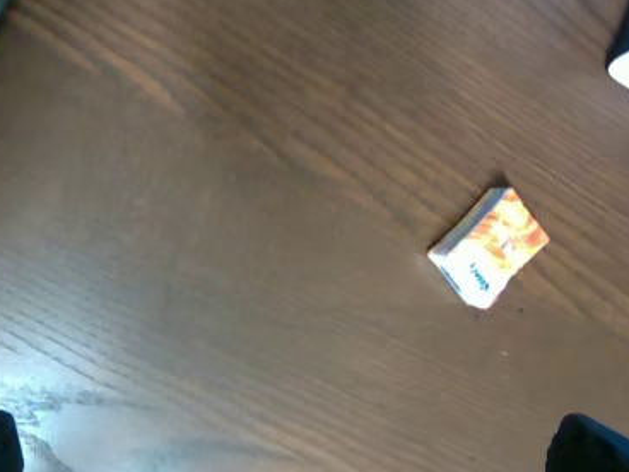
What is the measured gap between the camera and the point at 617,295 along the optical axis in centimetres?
46.4

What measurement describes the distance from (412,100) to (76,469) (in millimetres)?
341

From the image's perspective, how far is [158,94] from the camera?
0.358m

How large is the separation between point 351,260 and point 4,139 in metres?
0.239

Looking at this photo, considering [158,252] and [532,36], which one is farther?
[532,36]

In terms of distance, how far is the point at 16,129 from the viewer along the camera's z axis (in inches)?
13.11

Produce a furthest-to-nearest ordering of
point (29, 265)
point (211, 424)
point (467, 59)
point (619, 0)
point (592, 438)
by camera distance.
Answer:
point (619, 0)
point (467, 59)
point (211, 424)
point (29, 265)
point (592, 438)

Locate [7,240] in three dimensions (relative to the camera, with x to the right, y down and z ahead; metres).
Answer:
(-0.190, 0.003, 0.332)

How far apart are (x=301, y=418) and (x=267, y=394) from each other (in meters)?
0.031

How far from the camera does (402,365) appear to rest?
409 millimetres

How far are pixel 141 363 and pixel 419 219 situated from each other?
0.220 m

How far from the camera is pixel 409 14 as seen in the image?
40.8 cm

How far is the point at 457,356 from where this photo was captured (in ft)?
1.382

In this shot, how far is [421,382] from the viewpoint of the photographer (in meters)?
0.413

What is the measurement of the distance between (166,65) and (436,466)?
0.345 m

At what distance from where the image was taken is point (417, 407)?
1.354 feet

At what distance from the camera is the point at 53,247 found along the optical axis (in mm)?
339

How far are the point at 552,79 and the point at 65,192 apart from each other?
36.9 centimetres

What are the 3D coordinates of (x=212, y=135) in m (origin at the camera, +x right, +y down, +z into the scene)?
(-0.068, -0.066, 0.368)

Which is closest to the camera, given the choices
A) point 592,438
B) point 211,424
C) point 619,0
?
point 592,438

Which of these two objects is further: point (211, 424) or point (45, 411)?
point (211, 424)

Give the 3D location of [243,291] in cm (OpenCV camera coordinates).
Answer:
(-4.8, 3.8, 37.4)

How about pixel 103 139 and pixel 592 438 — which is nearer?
pixel 592 438
